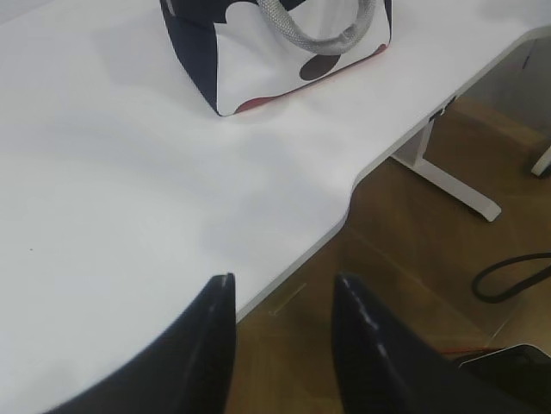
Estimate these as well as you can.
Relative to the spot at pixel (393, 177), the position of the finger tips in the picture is lower.
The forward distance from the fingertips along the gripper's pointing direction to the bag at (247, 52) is 32 centimetres.
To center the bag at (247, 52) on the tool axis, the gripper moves 3 centimetres left and 6 centimetres up.
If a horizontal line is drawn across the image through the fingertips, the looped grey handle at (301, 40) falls above it.
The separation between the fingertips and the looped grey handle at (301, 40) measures 28 centimetres.
